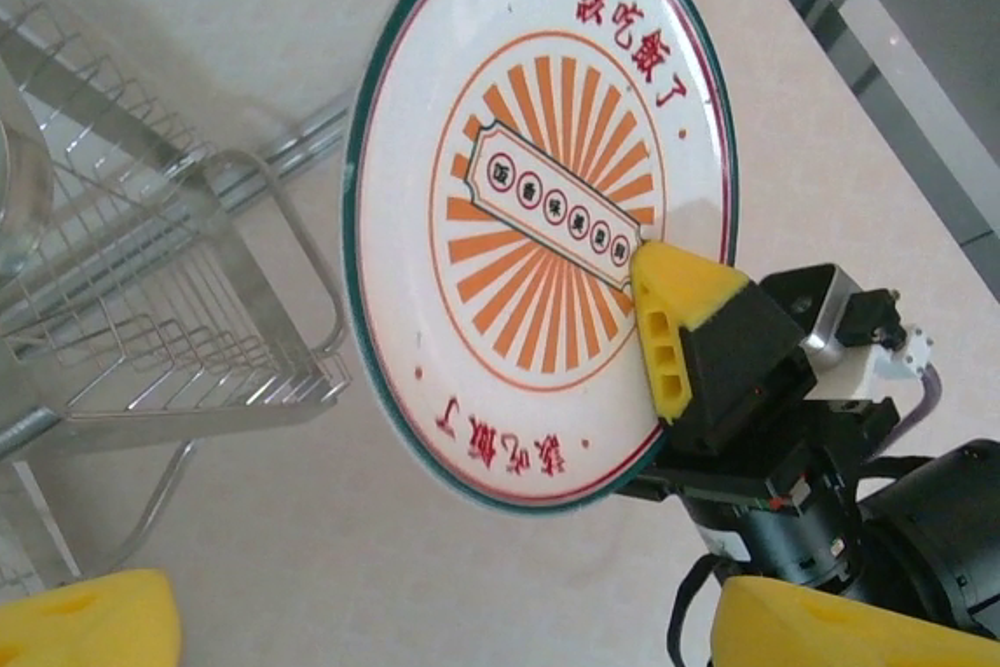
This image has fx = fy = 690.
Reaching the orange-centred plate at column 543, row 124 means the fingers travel twenty-nine millimetres right, forty-two millimetres up and one hundred fifty-nine millimetres forward.
